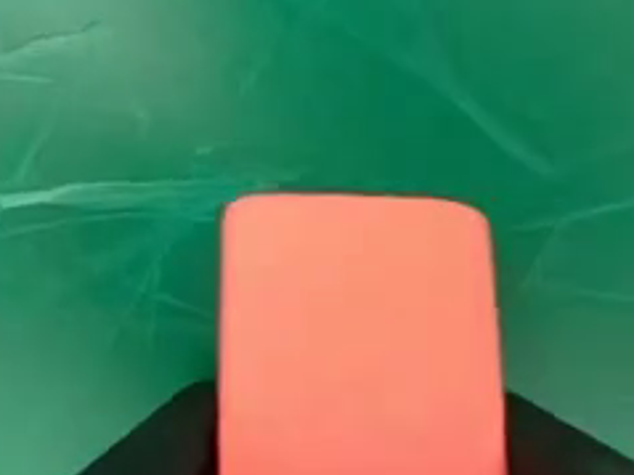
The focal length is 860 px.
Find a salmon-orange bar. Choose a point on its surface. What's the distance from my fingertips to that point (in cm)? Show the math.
Where the fingertips would meet: at (344, 435), depth: about 11.0 cm
Salmon-orange bar: at (359, 431), depth: about 8.5 cm
Forward = object depth - fingertip depth = 8.5 - 11.0 = -2.5 cm
Right of the fingertips: about -0.1 cm
Down from the fingertips: about -0.5 cm
Straight-line distance = sqrt(forward^2 + right^2 + down^2) = sqrt((-2.5)^2 + (-0.1)^2 + (-0.5)^2) = 2.6 cm
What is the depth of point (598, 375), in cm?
13.4
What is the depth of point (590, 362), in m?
0.133
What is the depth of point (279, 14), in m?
0.117
